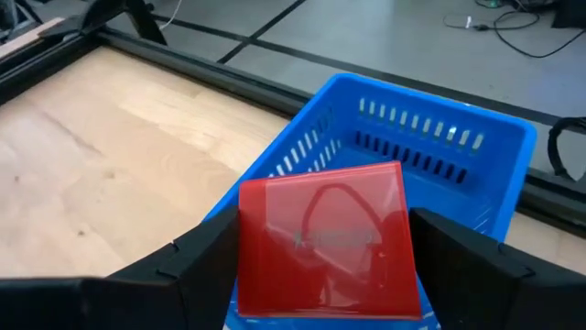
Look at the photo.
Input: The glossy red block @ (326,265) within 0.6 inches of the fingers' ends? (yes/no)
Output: No
